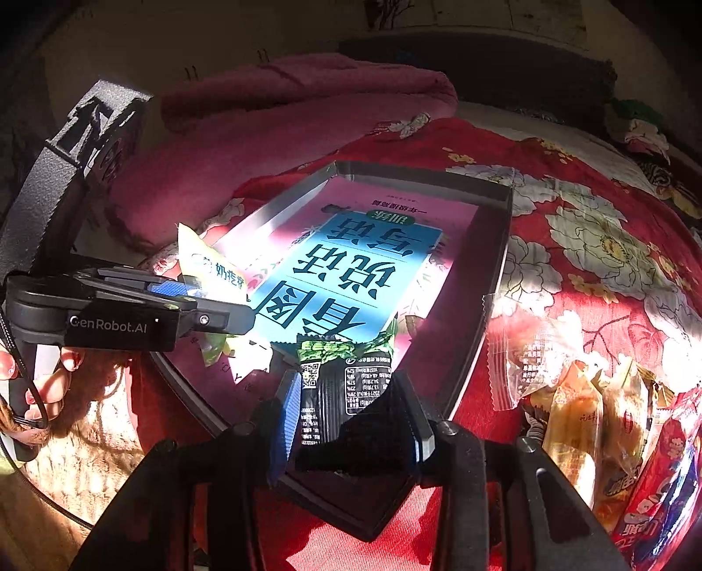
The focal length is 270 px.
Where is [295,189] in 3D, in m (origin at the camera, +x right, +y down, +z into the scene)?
(-0.059, -0.133, 0.280)

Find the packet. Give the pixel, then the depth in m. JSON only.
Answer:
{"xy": [206, 264], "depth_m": 0.147}

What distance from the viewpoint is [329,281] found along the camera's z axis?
0.662ft

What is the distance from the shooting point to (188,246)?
135 mm

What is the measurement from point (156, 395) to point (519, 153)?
0.647 meters

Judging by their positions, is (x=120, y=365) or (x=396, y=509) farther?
(x=120, y=365)

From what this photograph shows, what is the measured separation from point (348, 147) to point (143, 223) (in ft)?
1.178

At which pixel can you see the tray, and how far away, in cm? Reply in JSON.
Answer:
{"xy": [496, 219], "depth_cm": 22.0}

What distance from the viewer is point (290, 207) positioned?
28.1 centimetres

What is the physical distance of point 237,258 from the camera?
0.797ft

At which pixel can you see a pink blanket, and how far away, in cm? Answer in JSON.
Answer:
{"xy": [285, 119], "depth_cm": 41.9}

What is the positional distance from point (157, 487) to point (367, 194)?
12.06 inches

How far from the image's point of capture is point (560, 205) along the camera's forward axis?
0.754 ft

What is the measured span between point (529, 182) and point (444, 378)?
32.0 centimetres

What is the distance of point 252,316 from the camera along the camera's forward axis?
15.9 cm

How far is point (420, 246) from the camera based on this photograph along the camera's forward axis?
8.43 inches

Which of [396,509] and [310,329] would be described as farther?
[310,329]

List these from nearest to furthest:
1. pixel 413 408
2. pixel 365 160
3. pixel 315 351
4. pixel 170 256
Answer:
pixel 413 408, pixel 315 351, pixel 170 256, pixel 365 160

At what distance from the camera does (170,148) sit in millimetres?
326

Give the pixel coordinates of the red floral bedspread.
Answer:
(592, 229)

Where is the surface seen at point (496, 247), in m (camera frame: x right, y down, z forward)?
(0.124, -0.051, 0.198)
